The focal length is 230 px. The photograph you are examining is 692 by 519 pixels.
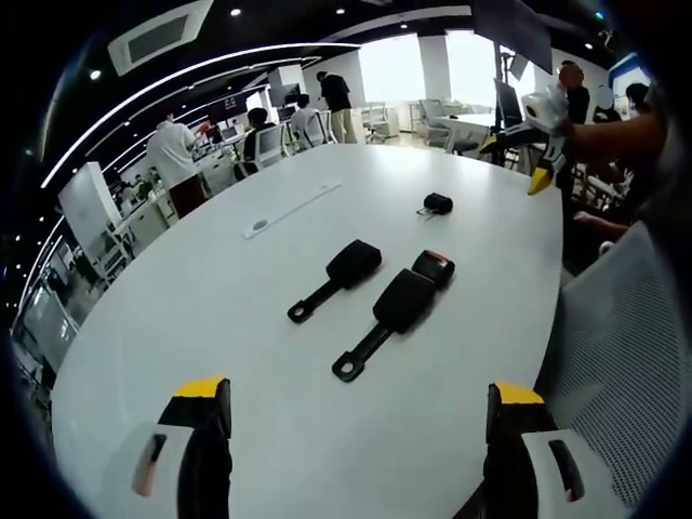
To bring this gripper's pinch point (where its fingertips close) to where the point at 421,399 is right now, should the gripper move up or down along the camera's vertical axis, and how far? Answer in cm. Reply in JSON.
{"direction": "down", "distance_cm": 6.7}

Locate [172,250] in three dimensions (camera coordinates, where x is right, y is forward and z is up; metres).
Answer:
(-0.576, 0.544, 0.080)

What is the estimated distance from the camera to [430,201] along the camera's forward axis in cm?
43.2

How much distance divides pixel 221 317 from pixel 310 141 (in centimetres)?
309.9

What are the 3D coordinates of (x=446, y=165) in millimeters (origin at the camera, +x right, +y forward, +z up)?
(287, 635, 352)

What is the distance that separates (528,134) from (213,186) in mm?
3176

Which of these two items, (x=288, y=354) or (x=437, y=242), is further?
(x=437, y=242)

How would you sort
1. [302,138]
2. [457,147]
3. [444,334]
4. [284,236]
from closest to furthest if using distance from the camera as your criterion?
[444,334] → [284,236] → [457,147] → [302,138]

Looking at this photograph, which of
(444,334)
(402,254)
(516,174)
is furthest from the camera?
(516,174)

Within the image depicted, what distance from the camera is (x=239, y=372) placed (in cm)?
24.9

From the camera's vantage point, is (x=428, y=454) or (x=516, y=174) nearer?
(x=428, y=454)

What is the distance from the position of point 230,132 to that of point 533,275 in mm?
4473

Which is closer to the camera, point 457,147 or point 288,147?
point 457,147

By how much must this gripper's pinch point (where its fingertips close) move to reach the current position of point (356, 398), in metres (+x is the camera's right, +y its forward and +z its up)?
(-0.004, 0.099, -0.069)

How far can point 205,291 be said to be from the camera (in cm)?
37.2

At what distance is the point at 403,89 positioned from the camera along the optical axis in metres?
3.486

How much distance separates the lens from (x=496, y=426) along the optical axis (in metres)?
0.063

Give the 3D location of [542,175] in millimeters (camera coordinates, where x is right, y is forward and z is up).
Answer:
(264, 222, 142)

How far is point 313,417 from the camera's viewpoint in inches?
7.99

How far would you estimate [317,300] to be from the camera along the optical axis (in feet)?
1.019

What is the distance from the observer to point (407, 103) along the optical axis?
3.686 m

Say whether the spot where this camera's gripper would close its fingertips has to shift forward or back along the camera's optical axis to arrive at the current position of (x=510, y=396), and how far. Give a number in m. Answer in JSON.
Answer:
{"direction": "back", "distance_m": 0.041}

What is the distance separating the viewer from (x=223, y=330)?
0.986ft

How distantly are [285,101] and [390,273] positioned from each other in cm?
470.1

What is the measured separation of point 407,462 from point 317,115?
3.454 metres

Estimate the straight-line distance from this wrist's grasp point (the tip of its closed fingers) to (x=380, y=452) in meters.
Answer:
0.123

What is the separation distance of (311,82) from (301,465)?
209.01 inches
